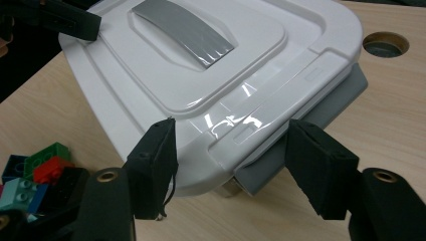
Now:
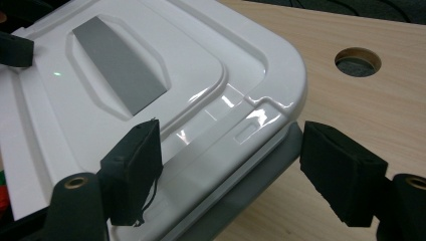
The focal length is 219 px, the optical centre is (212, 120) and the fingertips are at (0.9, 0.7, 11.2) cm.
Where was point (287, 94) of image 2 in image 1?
[348, 43]
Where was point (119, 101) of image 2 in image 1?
[190, 59]
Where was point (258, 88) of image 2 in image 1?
[319, 42]
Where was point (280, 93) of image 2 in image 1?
[341, 43]
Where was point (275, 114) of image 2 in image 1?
[338, 59]
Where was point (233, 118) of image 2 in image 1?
[300, 64]
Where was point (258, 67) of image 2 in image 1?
[315, 28]
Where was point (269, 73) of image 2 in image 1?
[328, 30]
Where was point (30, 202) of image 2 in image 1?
[127, 137]
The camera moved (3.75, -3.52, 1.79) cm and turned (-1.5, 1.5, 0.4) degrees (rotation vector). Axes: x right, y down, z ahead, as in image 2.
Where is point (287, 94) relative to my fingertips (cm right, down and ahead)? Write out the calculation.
In image 1: (348, 43)
Lens distortion: small
Without the rotation = (348, 43) rotated by (1.5, -1.5, -0.4) degrees = (341, 37)
Disparity in y = 37 - 94 = -57 px
Pixels from centre = 37 - 120 = -83 px
Depth = (focal length · move down - pixels from centre · move ahead) / disparity = (219 · (-3.52) - (-83) · 1.79) / (-57) = (-770.88 - (-148.57)) / (-57) = -622.31 / (-57) = 10.9 cm
Right of the camera = (x - centre x) · depth / focal length = (287 - 212) · 10.9 / 219 = 3.7 cm
Down from the camera = (y - centre y) · depth / focal length = (94 - 120) · 10.9 / 219 = -1.3 cm
Offset = (right, down, depth) - fingertips = (3.7, -1.3, 10.9) - (0.9, 0.7, 11.2) = (2.8, -2.0, -0.3) cm
Between the fingers? no
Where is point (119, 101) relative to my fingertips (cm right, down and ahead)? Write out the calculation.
In image 1: (190, 59)
Lens distortion: small
Without the rotation = (190, 59) rotated by (1.5, -1.5, -0.4) degrees = (184, 53)
Disparity in x = 184 - 119 = 65 px
Pixels from centre = 184 - 212 = -28 px
Depth = (focal length · move right - pixels from centre · move ahead) / disparity = (219 · 3.75 - (-28) · 1.79) / 65 = (821.25 - (-50.12)) / 65 = 871.37 / 65 = 13.4 cm
Right of the camera = (x - centre x) · depth / focal length = (119 - 212) · 13.4 / 219 = -5.7 cm
Down from the camera = (y - centre y) · depth / focal length = (101 - 120) · 13.4 / 219 = -1.2 cm
Offset = (right, down, depth) - fingertips = (-5.7, -1.2, 13.4) - (0.9, 0.7, 11.2) = (-6.6, -1.9, 2.2) cm
Between the fingers? no
